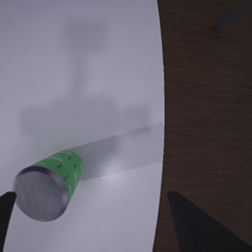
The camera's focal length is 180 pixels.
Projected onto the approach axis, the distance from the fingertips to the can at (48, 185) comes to 3.6 cm.
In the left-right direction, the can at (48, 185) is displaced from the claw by 3.8 cm left.
